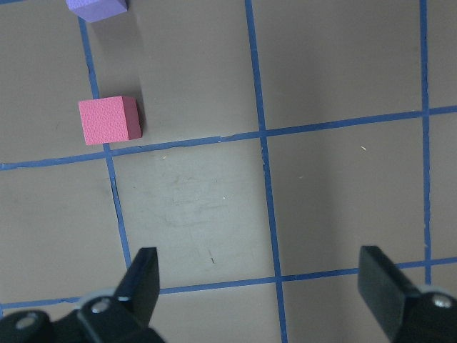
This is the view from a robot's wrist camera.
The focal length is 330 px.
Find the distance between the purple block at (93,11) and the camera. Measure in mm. approximately 440 millimeters
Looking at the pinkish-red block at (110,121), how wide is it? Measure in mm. approximately 77 millimeters
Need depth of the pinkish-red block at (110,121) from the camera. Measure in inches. approximately 17.4 inches
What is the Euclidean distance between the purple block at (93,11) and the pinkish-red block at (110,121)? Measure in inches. approximately 5.8 inches
